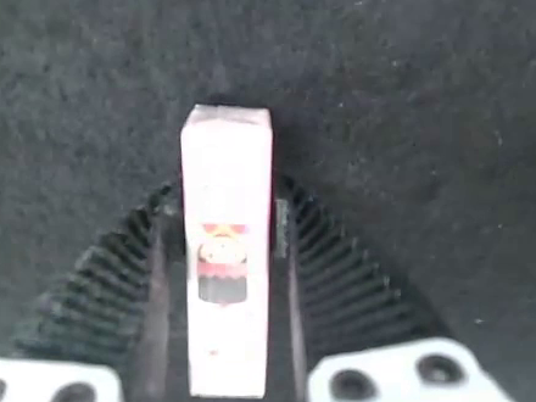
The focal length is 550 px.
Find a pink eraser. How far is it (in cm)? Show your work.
Pixel: (235, 339)
Opposite edges: (186, 250), (268, 252)
Size in the image = sqrt((268 - 186)^2 + (252 - 250)^2) = 82 px
Actual size ≈ 1.8 cm
Depth = focal length * actual size / size in the image = 550 * 1.8 / 82 = 12.1 cm
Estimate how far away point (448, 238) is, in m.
0.14
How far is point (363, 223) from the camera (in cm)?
13.9
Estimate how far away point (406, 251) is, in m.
0.14
